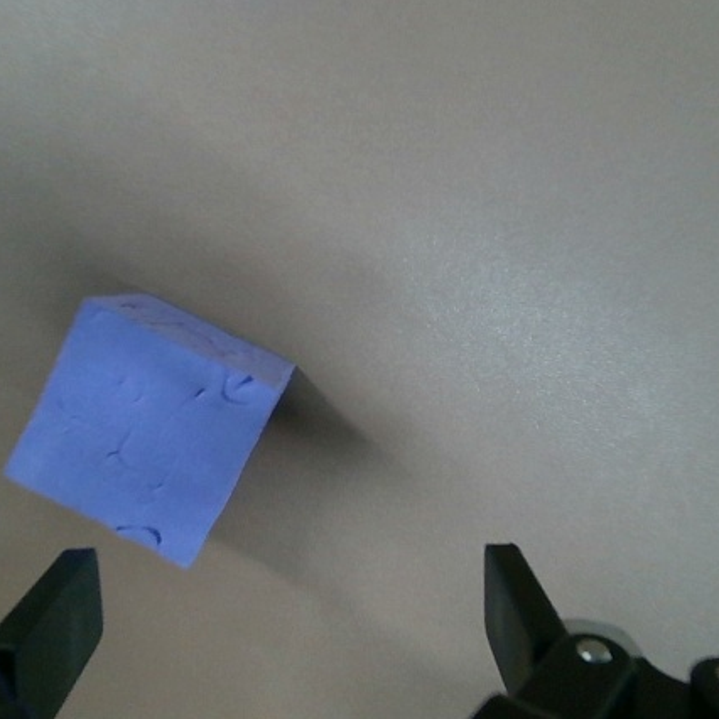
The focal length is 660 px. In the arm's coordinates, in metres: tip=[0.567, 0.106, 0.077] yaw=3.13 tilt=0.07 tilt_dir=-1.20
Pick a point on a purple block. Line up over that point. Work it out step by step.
Purple block: pixel (157, 402)
Going straight down, the gripper lands at: (311, 464)
Offset right in the picture ≈ -0.041 m
Offset up in the picture ≈ 0.035 m
Picture right, in the arm's axes = (cos(yaw), sin(yaw)) = (cos(3.13), sin(3.13)) = (-1.000, 0.012)
Picture up, in the arm's axes = (-sin(yaw), cos(yaw)) = (-0.012, -1.000)
Move = offset right × picture right + offset up × picture up = -0.041 × (-1.000, 0.012) + 0.035 × (-0.012, -1.000) = (0.041, -0.035) m
New position = tip + move = (0.567, 0.106) + (0.041, -0.035) = (0.608, 0.071) m
Length of the move = √(0.041² + (-0.035)²) = 0.054 m
Lined up to begin with (within 0.02 m)? 0.054 ≥ 0.02, so no
